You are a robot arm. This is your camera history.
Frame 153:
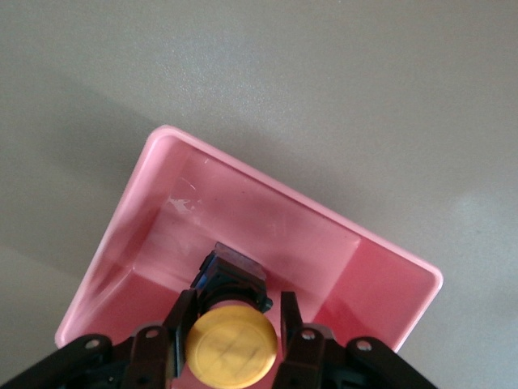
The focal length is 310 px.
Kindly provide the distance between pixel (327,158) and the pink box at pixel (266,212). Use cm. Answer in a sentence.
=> The vector from pixel (327,158) to the pink box at pixel (266,212) has a length of 5.2 cm.
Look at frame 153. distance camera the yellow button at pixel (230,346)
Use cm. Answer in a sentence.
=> The depth of the yellow button at pixel (230,346) is 12.8 cm.
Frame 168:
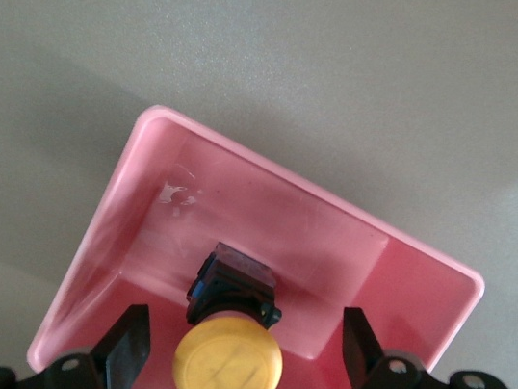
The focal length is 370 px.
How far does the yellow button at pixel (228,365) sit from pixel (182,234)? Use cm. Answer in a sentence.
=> The actual distance between pixel (182,234) and the yellow button at pixel (228,365) is close to 8.6 cm.
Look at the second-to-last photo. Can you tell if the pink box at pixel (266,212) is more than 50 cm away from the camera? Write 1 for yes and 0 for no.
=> 0
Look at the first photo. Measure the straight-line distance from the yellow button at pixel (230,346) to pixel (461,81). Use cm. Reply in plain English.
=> Straight-line distance, the yellow button at pixel (230,346) to pixel (461,81): 20.5 cm.
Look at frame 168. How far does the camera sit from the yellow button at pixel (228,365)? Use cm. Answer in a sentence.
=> From the look of it, the yellow button at pixel (228,365) is 13.1 cm from the camera.
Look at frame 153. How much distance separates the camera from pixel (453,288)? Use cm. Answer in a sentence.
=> Seen from the camera, pixel (453,288) lies at a depth of 22.5 cm.
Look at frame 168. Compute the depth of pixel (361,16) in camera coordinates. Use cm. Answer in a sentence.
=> Pixel (361,16) lies at roughly 18.4 cm from the camera.
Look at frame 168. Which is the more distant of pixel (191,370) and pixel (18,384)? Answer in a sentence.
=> Seen from the camera, of pixel (191,370) and pixel (18,384) the further one is pixel (191,370).
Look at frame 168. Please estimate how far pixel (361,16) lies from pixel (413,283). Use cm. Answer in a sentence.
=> From pixel (361,16) to pixel (413,283) it is 13.5 cm.
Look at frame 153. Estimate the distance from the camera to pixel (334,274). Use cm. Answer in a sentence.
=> From where the picture was taken, pixel (334,274) is about 21.3 cm away.
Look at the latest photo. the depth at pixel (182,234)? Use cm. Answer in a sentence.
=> From where the picture was taken, pixel (182,234) is about 20.2 cm away.
